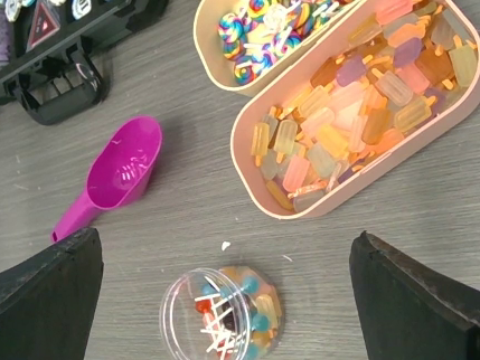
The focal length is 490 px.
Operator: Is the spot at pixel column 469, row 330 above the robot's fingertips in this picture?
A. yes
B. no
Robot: B
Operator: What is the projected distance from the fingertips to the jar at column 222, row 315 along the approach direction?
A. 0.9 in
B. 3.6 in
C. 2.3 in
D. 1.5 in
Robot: B
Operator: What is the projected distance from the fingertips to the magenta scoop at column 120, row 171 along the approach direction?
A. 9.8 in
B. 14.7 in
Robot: A
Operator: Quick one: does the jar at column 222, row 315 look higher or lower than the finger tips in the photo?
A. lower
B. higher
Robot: A
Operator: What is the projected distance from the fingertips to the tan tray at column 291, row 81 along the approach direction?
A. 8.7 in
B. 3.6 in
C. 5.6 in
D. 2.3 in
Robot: A
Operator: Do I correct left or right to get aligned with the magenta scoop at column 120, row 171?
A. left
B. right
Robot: A
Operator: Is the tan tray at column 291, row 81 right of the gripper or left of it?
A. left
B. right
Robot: B
